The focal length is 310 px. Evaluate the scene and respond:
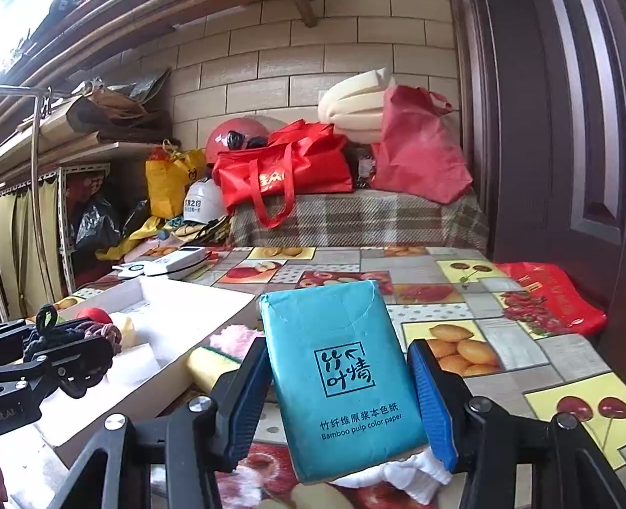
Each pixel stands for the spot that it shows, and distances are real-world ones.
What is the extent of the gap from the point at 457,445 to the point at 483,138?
94.1 cm

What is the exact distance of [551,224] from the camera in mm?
681

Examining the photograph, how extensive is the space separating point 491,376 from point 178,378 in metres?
0.301

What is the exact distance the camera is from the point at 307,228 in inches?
34.35

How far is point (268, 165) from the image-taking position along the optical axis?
862mm

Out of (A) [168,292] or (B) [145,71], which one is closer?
(A) [168,292]

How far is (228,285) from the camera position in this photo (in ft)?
1.790

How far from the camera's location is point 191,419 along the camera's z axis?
0.069 m

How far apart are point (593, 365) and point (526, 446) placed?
303 millimetres

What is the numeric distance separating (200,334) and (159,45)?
4.954 feet

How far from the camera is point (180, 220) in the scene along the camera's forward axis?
3.529 feet

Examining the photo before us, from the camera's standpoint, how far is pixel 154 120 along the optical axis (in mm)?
1104

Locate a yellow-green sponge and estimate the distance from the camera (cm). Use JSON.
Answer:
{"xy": [212, 364], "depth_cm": 24.4}

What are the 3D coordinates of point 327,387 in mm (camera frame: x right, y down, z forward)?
(4, 44, 96)

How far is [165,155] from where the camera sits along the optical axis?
101.5 cm

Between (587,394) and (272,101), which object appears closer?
(587,394)

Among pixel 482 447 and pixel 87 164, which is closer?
pixel 482 447

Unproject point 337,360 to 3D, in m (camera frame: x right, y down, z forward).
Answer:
(0.008, 0.036, 0.102)

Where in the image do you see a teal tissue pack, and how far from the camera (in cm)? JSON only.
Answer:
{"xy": [341, 376], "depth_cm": 9.8}
